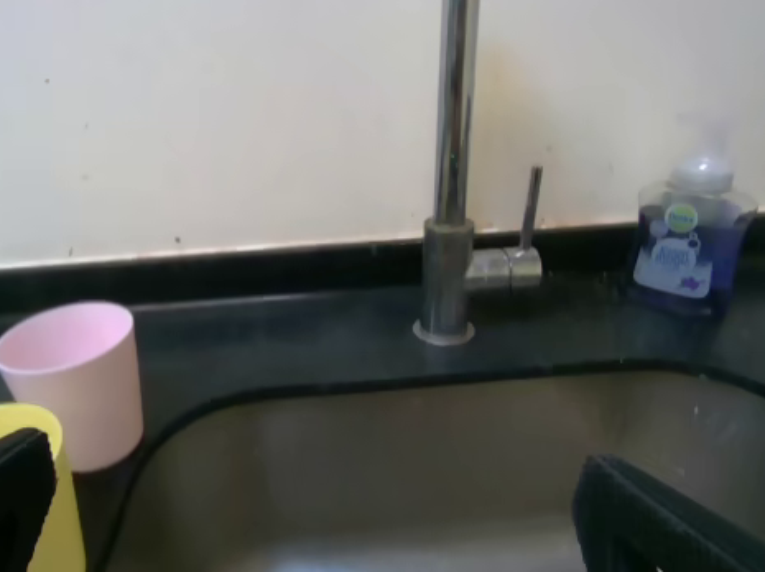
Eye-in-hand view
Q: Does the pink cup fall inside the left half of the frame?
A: yes
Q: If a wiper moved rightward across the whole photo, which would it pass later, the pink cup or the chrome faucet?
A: the chrome faucet
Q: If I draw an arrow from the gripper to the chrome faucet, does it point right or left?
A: right
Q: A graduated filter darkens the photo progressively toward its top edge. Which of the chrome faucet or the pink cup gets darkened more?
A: the chrome faucet
